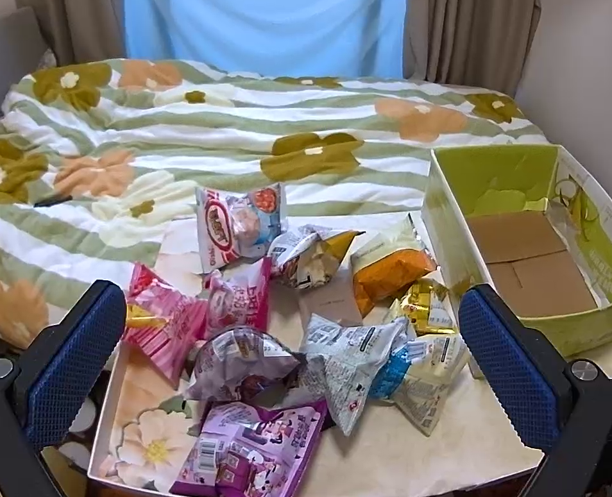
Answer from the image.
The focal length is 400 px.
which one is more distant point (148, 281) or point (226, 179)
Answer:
Point (226, 179).
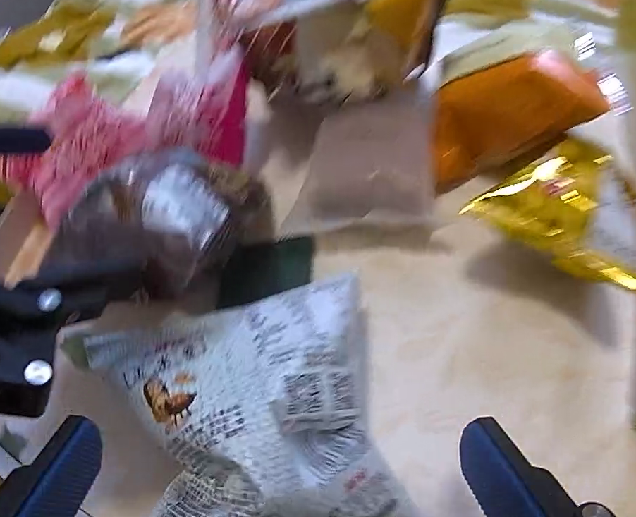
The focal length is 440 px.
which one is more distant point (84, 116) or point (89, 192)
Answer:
Point (84, 116).
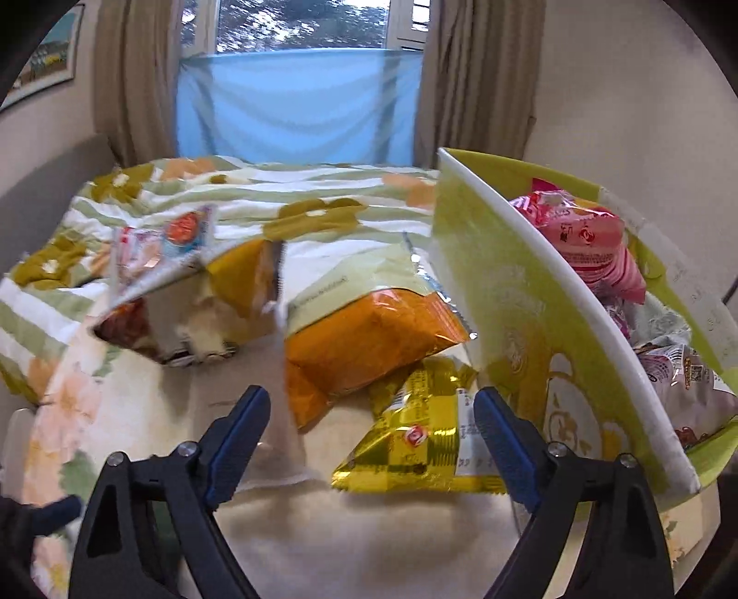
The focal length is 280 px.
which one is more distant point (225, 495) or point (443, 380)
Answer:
Point (443, 380).
